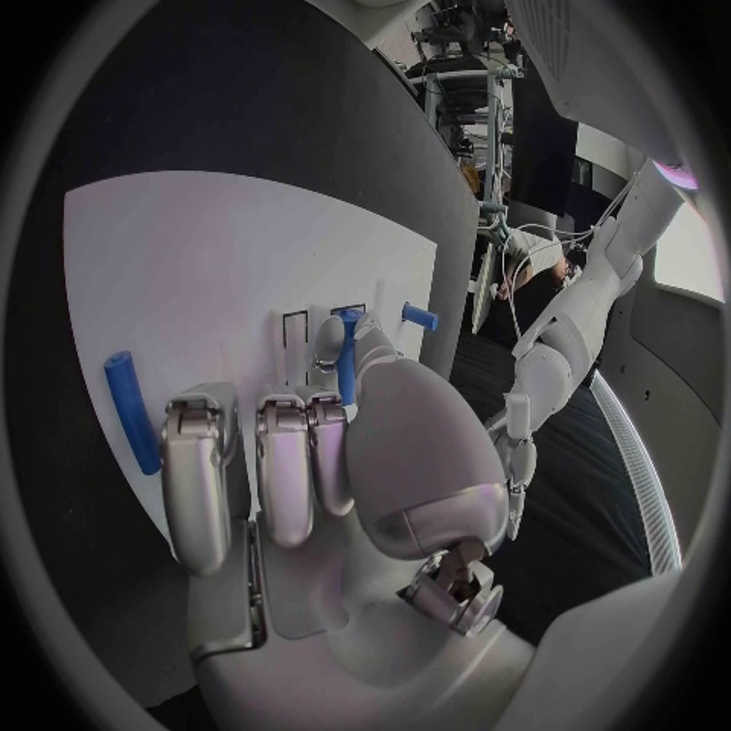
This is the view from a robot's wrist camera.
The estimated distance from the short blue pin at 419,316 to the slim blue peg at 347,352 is 0.124 metres.
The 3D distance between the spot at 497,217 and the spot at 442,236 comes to 0.939 metres.
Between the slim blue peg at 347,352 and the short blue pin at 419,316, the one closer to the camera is the slim blue peg.
